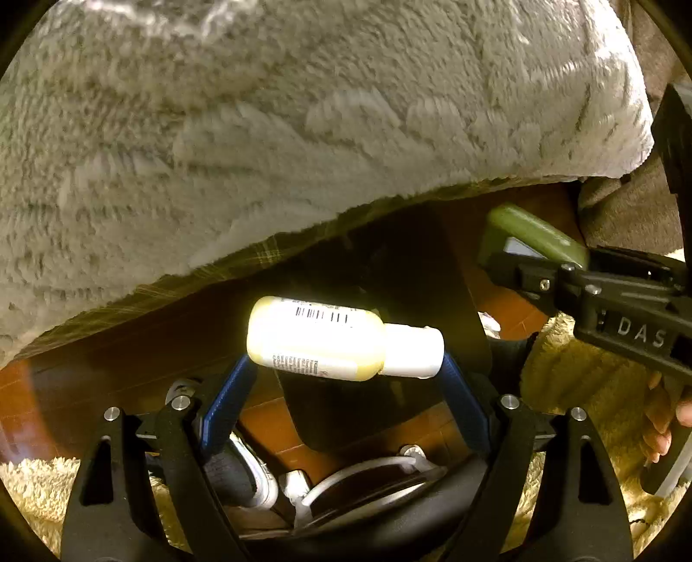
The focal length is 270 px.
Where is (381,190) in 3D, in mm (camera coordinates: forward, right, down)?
(111, 15, -38)

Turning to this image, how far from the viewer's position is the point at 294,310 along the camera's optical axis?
0.306 feet

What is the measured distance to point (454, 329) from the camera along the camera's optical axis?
0.821 ft

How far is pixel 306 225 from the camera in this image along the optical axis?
0.12 m

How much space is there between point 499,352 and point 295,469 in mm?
360

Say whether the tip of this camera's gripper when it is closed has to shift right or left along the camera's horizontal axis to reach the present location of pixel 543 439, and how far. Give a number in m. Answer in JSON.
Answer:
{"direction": "right", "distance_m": 0.063}

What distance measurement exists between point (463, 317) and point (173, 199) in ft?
0.86

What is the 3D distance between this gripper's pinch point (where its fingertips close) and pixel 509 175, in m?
0.15

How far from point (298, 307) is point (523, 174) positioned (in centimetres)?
17.2

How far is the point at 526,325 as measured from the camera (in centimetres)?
51.1

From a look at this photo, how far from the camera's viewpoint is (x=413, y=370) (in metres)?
0.10

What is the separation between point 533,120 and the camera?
8.3 centimetres

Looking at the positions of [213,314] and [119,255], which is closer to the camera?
[119,255]

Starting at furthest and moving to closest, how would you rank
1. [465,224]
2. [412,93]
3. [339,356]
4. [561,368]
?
[465,224] > [561,368] > [339,356] > [412,93]

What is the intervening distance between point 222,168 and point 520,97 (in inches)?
4.21

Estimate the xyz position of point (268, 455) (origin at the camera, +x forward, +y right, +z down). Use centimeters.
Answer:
(34.1, -12.2, 28.0)

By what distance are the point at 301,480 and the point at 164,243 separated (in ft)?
1.28

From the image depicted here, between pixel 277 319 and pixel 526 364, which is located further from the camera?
pixel 526 364

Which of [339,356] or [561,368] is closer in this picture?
[339,356]

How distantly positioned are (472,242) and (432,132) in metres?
0.49

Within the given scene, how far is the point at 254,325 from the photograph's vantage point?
0.289ft

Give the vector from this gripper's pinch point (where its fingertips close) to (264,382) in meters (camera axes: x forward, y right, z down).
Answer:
(0.233, -0.121, 0.121)

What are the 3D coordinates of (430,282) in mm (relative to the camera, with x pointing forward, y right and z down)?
(255, 83, 4)

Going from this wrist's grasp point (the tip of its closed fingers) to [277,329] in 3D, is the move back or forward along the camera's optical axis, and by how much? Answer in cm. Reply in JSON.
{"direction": "back", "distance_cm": 4.3}

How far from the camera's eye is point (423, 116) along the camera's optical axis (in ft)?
0.23

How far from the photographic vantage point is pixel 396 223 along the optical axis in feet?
0.86

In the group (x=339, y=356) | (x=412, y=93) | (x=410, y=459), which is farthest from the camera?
(x=410, y=459)
